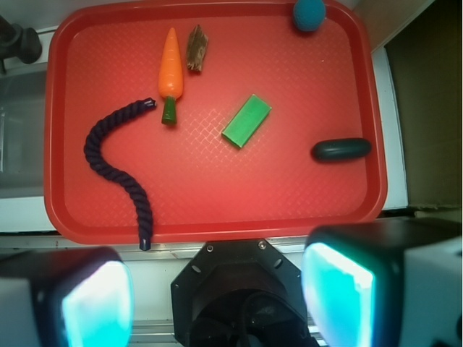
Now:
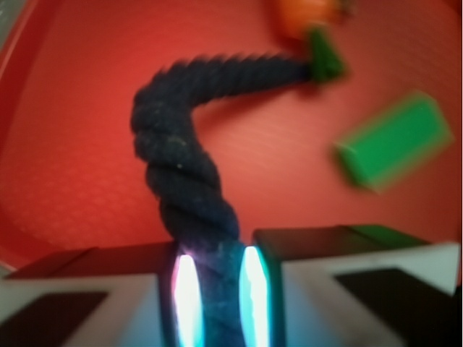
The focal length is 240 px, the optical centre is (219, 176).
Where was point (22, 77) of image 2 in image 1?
[64, 141]
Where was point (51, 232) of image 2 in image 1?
[107, 215]
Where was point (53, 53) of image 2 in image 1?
[78, 123]
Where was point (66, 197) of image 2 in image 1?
[110, 195]
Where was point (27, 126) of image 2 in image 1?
[77, 166]
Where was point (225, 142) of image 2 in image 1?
[181, 144]
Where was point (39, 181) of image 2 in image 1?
[93, 191]
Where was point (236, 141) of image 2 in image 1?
[186, 141]
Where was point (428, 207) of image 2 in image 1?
[295, 145]
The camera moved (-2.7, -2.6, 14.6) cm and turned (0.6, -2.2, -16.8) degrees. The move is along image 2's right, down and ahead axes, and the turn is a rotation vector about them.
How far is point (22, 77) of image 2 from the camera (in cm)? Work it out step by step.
Same point in image 1: (64, 141)
Lens distortion: too large to triangulate
Estimated depth ≈ 15.0 cm
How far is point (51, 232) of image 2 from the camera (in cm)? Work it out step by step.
Same point in image 1: (107, 215)
Lens distortion: too large to triangulate
Estimated depth ≈ 14.6 cm
